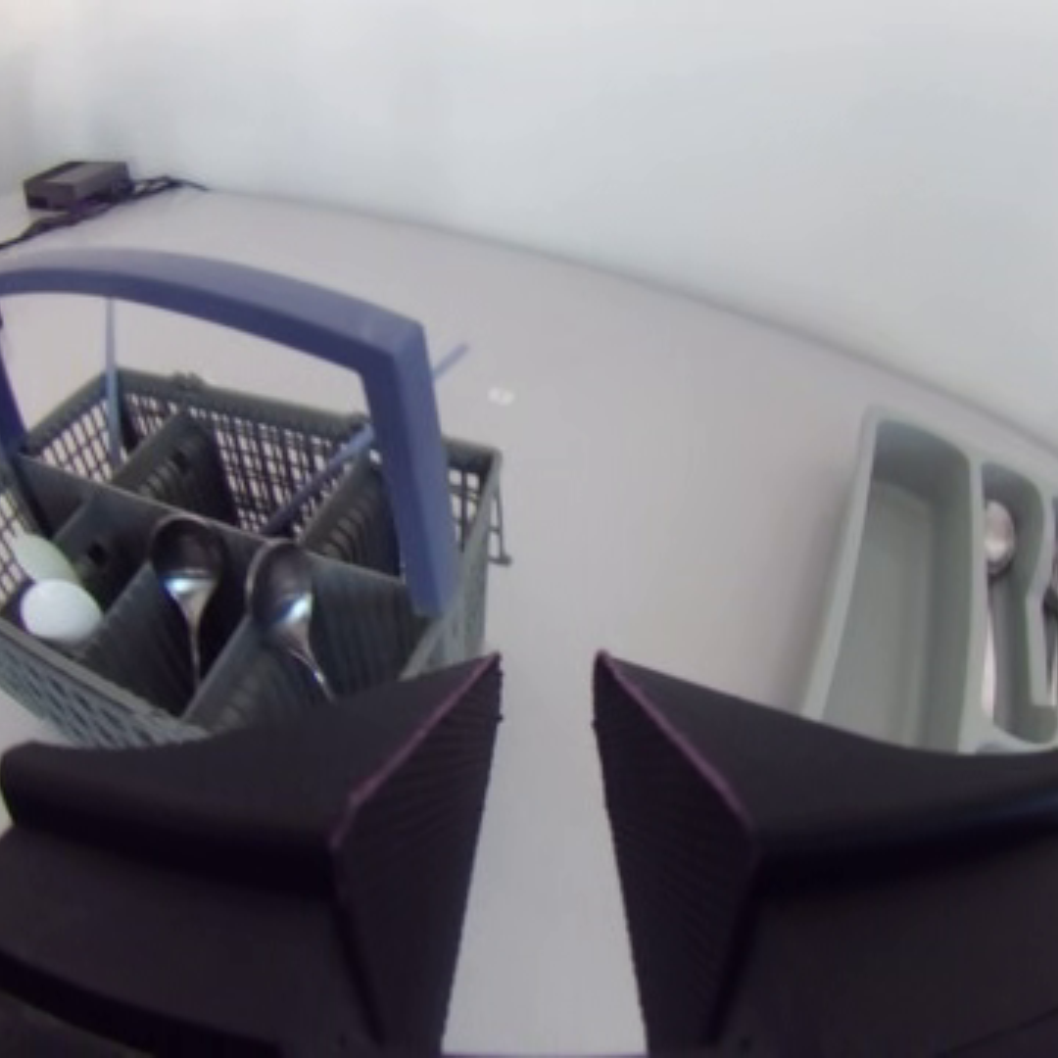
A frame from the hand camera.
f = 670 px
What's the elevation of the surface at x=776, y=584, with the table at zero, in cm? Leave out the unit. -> 0.0
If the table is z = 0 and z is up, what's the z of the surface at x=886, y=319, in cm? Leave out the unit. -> 4.5
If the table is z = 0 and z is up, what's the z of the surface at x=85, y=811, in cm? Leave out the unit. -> 24.2
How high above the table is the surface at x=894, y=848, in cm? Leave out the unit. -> 24.2
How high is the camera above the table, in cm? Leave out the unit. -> 28.4
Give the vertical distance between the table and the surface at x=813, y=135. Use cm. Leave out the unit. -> 19.9
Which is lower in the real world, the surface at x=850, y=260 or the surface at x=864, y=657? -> surface at x=864, y=657
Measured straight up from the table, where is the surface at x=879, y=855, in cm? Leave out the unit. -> 24.1
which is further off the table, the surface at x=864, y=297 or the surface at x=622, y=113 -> surface at x=622, y=113
